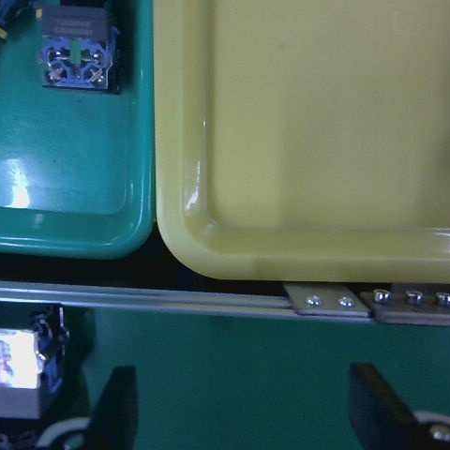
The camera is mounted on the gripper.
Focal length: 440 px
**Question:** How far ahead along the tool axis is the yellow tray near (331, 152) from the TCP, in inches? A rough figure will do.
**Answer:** Approximately 4 in

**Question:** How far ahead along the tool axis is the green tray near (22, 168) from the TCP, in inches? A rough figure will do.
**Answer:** Approximately 4 in

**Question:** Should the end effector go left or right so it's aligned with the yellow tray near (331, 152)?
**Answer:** Right

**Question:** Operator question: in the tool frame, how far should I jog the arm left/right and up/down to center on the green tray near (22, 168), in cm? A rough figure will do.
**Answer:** Left 12 cm and up 8 cm

